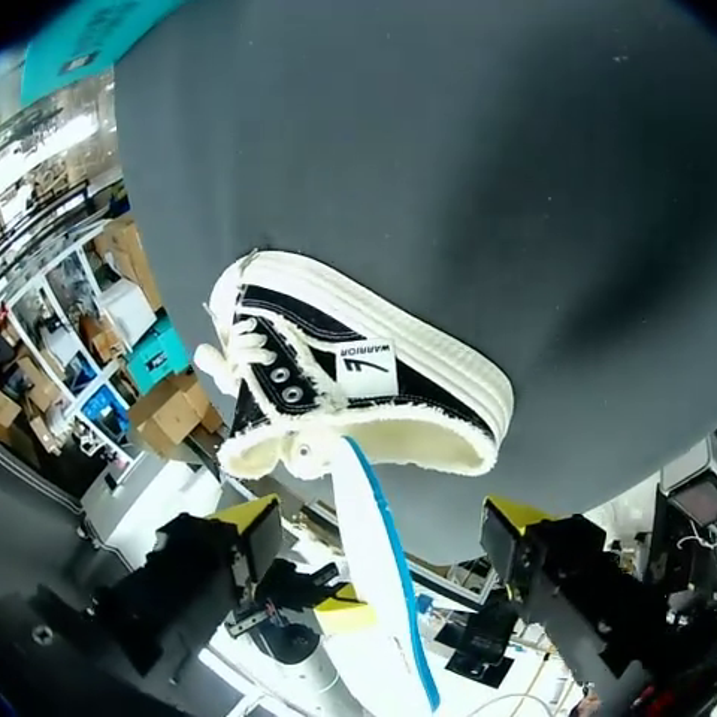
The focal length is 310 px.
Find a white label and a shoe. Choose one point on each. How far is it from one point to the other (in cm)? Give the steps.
White label: at (366, 374), depth ≈ 17.2 cm
Shoe: at (323, 362), depth ≈ 18.3 cm
Difference in the image plane ≈ 2.7 cm
Depth difference = 18.3 - 17.2 = 1.1 cm
Distance = √(difference in the image plane² + depth difference²) = √(2.7² + 1.1²) = 2.9 cm
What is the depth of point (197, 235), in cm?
27.0
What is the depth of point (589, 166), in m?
0.085
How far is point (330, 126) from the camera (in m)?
0.131
